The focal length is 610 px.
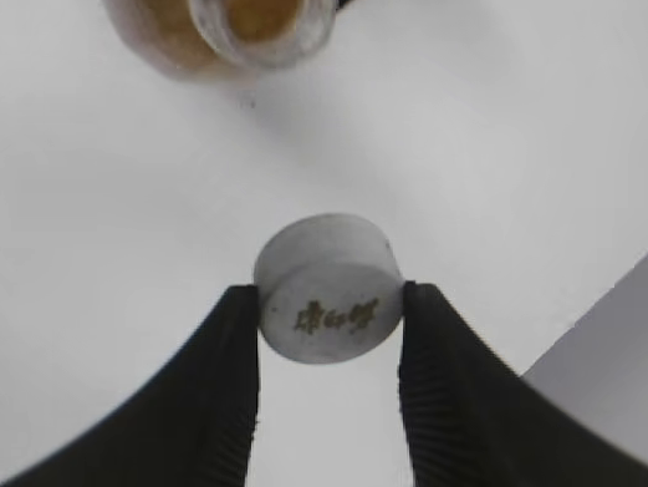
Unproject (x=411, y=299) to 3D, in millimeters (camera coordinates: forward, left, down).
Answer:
(110, -16, 10)

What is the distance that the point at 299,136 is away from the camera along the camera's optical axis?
0.364 m

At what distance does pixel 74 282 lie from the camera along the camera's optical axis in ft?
1.189

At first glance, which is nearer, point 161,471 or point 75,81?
point 161,471

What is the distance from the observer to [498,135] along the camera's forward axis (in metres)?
0.403

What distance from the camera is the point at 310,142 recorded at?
1.206ft

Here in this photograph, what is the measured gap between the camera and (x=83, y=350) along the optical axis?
15.08 inches

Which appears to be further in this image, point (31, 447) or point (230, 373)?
point (31, 447)

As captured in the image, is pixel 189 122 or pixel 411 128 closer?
pixel 189 122

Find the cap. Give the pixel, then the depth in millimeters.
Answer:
(326, 290), 103 millimeters

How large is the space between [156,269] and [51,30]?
0.145 meters

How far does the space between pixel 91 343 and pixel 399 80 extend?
0.247 metres

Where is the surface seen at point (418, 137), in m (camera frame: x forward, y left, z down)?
(0.387, -0.061, -0.068)

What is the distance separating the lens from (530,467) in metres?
0.066

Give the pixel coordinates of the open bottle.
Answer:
(225,5)

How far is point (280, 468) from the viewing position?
0.475m

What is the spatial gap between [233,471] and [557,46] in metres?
0.370

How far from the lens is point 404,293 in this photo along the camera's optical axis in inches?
4.50

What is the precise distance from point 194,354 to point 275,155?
0.281 m
